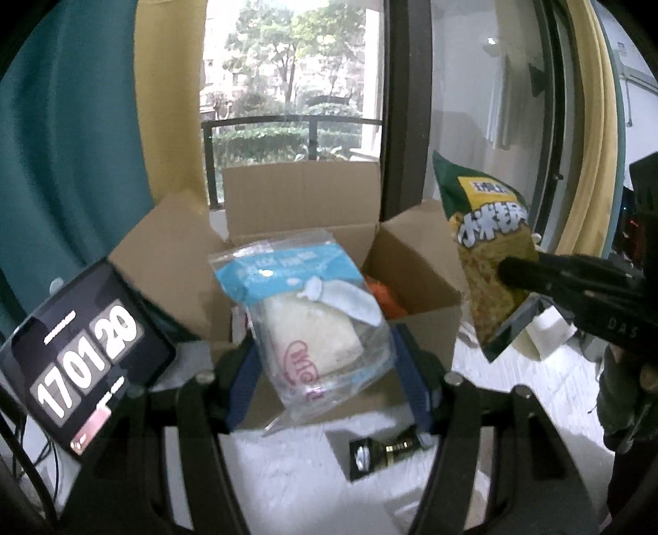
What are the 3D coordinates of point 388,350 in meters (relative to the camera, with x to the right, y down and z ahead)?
(0.028, 0.039, 0.110)

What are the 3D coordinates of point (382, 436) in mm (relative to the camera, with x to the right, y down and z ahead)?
(63, 197, 238)

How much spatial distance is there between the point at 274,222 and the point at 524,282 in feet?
1.166

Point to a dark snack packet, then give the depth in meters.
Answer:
[383, 450], 0.200 meters

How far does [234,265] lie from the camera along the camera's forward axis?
0.127 m

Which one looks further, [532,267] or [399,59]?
[399,59]

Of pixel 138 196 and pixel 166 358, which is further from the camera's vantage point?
pixel 166 358

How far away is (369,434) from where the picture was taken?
0.241 m

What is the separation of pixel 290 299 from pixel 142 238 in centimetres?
19.3

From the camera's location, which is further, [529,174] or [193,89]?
[529,174]

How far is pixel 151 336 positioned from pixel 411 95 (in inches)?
21.72

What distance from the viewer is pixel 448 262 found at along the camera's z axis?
0.306 m

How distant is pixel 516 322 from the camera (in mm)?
130

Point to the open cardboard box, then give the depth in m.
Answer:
(415, 284), 0.351 m

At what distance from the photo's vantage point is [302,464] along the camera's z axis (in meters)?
0.207

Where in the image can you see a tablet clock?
(82, 361)

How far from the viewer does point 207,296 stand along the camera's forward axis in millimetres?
241

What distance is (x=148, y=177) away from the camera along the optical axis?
237 millimetres

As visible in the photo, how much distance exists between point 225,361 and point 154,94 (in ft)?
0.986

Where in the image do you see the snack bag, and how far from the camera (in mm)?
(489, 255), 142 mm

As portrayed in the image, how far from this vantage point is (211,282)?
26.5 centimetres
